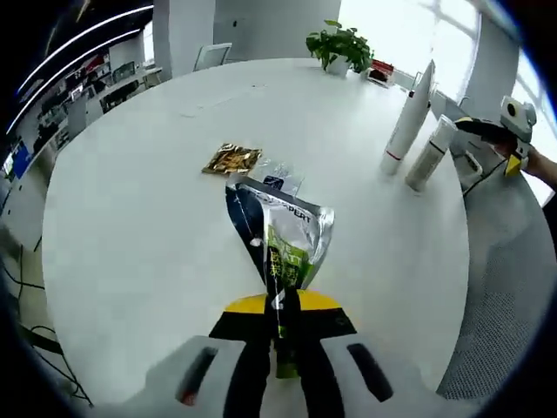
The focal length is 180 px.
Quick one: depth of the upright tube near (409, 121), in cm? 17.4
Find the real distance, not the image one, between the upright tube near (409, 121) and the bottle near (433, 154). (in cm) 5.7
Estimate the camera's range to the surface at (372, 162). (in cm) 26.4
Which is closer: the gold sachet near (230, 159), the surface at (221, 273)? surface at (221, 273)
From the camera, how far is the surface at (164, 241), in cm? 15.7
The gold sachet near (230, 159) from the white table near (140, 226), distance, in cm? 14.4
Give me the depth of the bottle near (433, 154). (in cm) 17.9
